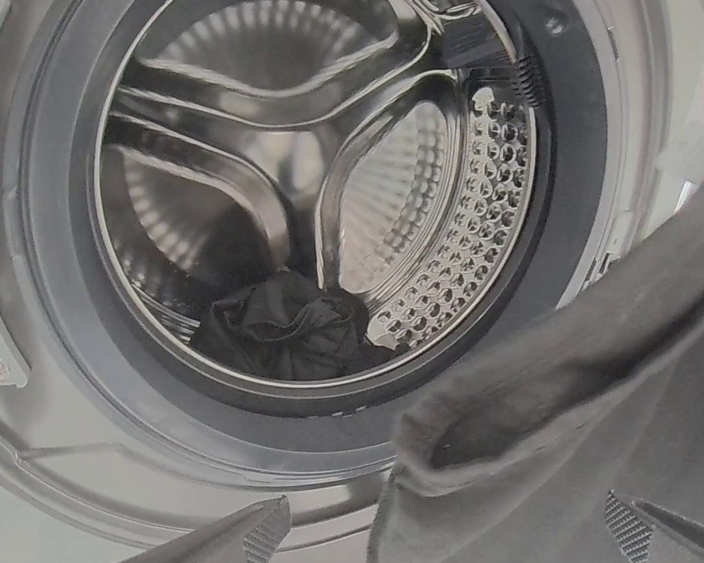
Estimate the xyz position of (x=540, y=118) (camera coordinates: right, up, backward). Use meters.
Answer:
(0.133, 0.129, -0.217)

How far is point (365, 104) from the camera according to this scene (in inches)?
15.31

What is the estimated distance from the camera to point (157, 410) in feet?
0.434

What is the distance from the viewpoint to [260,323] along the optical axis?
29.3 cm

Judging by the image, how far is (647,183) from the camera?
208 mm

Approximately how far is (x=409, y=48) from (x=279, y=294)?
0.345 meters

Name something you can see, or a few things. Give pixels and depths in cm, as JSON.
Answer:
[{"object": "drum", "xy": [338, 157], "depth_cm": 39.8}]

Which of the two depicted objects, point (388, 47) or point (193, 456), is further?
point (388, 47)

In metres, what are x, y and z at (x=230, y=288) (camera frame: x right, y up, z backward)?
(-0.155, -0.007, -0.434)

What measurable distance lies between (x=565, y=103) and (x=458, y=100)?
283mm

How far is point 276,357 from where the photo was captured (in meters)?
0.302

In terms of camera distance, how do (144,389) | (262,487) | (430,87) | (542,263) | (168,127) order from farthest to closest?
1. (430,87)
2. (168,127)
3. (542,263)
4. (262,487)
5. (144,389)

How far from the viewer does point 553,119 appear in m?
0.205

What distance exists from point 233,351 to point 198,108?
0.247 metres

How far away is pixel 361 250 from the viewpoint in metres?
0.476

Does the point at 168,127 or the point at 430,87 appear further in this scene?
the point at 430,87

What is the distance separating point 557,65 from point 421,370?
0.835 ft

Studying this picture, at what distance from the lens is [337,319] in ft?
1.105
